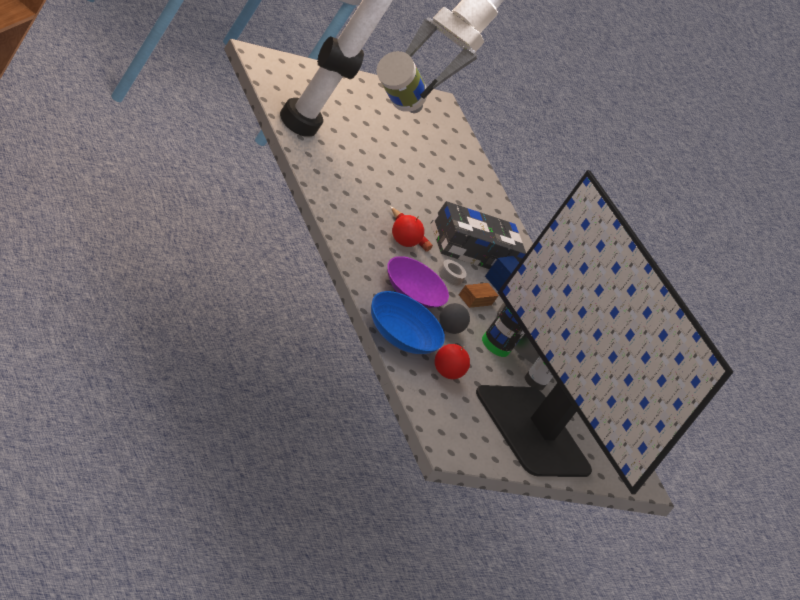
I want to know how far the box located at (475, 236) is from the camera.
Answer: 18.4 feet
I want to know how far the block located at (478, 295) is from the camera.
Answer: 18.1 feet
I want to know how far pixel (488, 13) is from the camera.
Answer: 17.2 feet
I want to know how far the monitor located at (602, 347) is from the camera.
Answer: 17.0 feet
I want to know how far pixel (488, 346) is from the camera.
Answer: 17.9 feet
